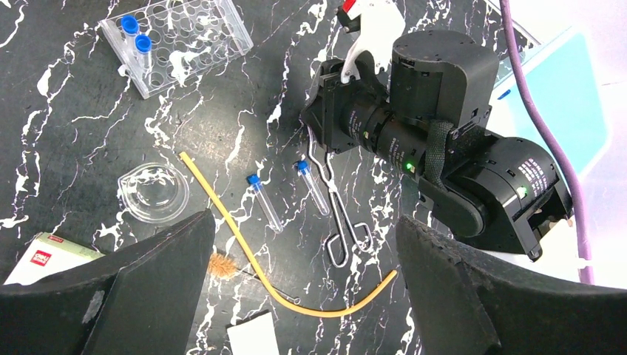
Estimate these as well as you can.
The range offset of the surface at (169, 115) beyond the surface at (398, 76) is 13cm.
Relative to the camera, the surface at (108, 60) sits at a depth of 33cm.
The camera is separated from the surface at (143, 311) by 9cm.
Seen from the camera, of the surface at (458, 106) and the surface at (48, 203) the further one is the surface at (48, 203).
